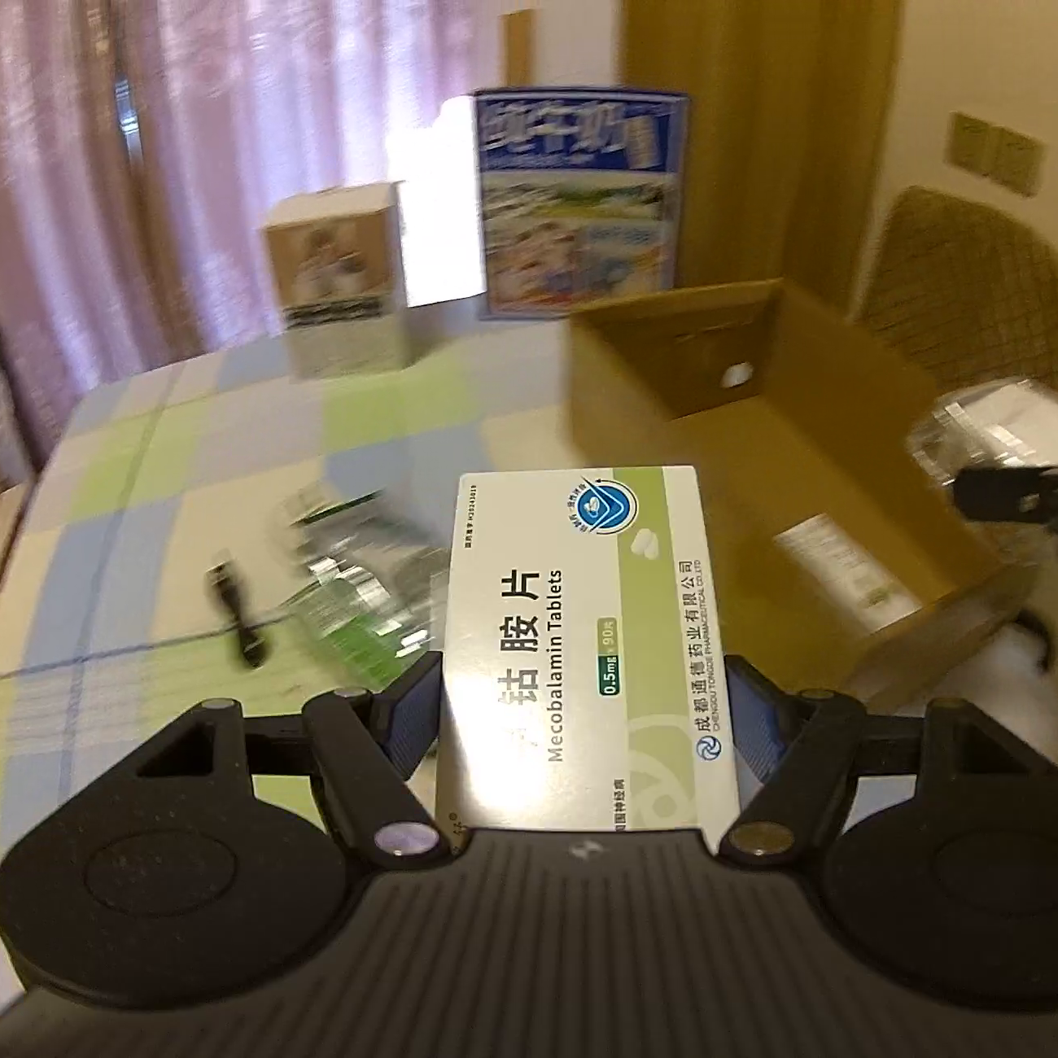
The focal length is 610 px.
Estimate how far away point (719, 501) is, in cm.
30.7
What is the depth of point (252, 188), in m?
1.13
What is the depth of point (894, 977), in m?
0.04
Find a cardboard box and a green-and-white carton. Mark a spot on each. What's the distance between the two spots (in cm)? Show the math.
Cardboard box: at (332, 244), depth ≈ 49.8 cm
Green-and-white carton: at (585, 706), depth ≈ 13.5 cm
Gap across the image ≈ 38.9 cm
Depth gap = 49.8 − 13.5 = 36.3 cm
Distance = √(gap across the image² + depth gap²) = √(38.9² + 36.3²) = 53.2 cm
